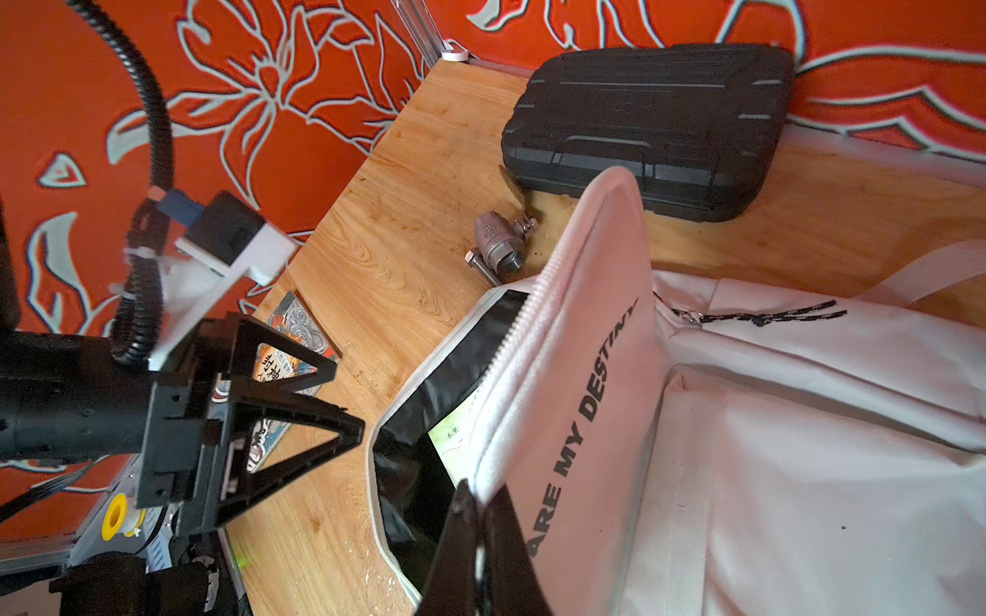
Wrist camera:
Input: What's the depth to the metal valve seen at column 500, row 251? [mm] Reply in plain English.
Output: 368 mm or so.
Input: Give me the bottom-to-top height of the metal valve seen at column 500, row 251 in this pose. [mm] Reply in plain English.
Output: It's 43 mm tall.
